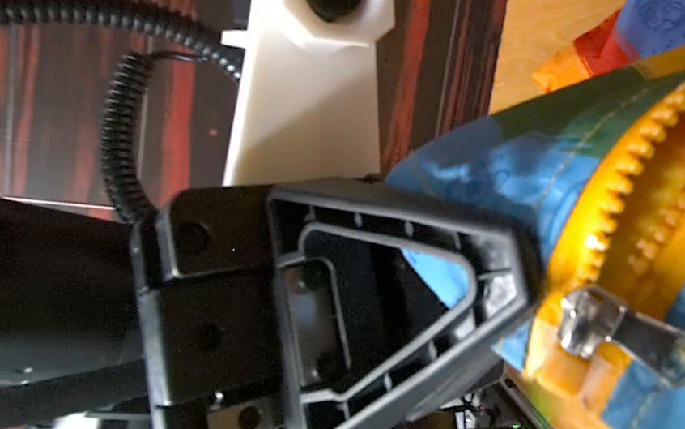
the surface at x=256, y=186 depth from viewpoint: 156 mm
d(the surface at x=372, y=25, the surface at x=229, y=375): 103 mm
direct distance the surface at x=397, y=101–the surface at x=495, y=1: 190 mm
